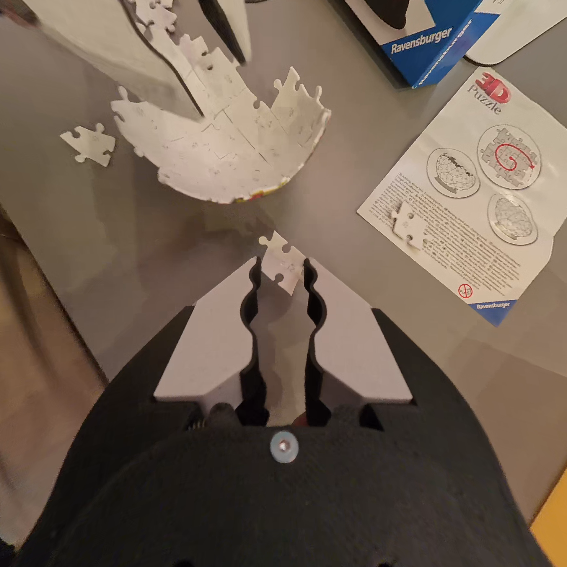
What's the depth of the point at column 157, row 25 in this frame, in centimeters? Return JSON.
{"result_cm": 20.3}

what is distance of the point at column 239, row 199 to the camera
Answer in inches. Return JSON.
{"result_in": 5.4}

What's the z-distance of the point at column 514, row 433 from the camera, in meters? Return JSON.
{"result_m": 0.184}

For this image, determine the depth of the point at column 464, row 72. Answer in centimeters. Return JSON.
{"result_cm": 22.9}

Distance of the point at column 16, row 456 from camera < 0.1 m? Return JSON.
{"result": false}

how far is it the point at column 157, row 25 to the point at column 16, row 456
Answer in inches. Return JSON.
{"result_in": 13.4}

